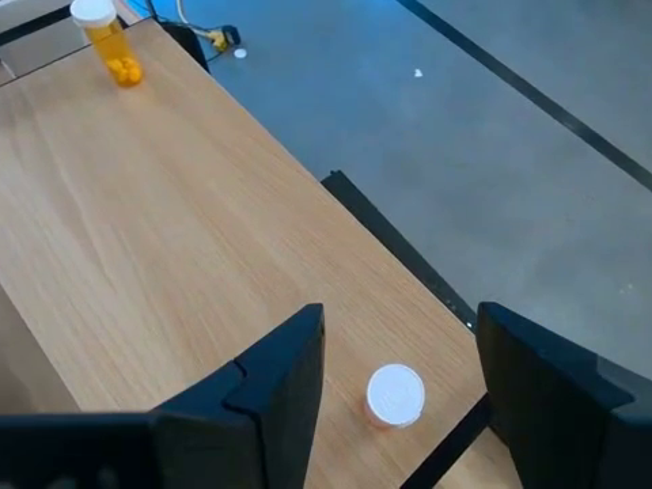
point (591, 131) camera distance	157.9 cm.
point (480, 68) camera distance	171.4 cm.
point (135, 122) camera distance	33.2 cm.
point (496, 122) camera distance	159.4 cm.
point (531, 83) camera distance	167.9 cm.
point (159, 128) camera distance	33.0 cm.
